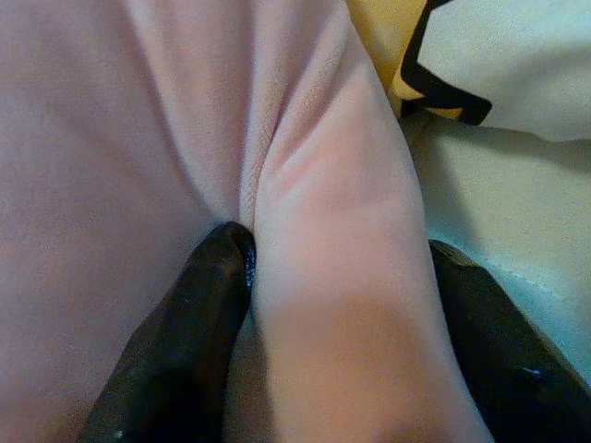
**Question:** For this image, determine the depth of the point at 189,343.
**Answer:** around 63 millimeters

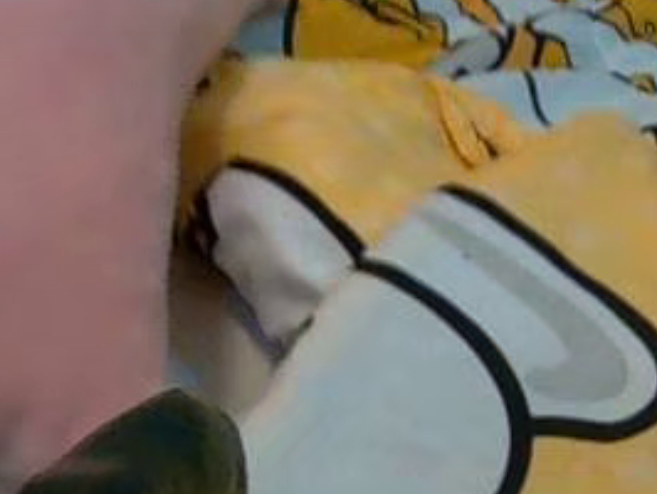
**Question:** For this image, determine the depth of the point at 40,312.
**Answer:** around 243 millimeters

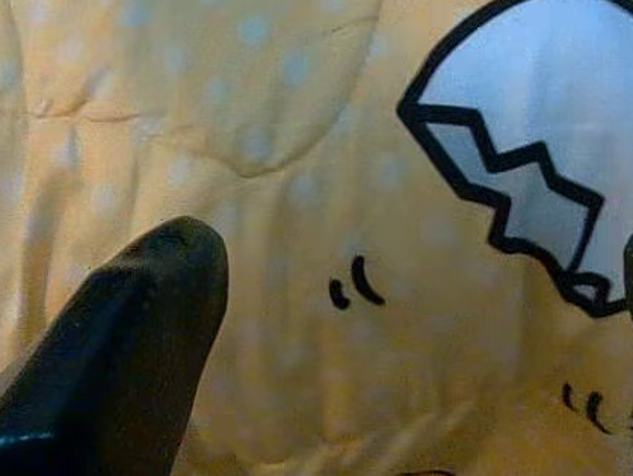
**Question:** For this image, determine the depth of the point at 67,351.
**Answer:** around 68 millimeters

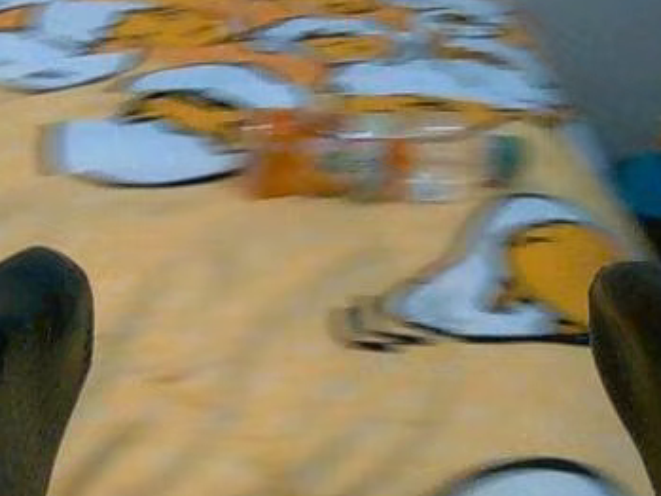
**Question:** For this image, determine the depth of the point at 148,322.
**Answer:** around 357 millimeters

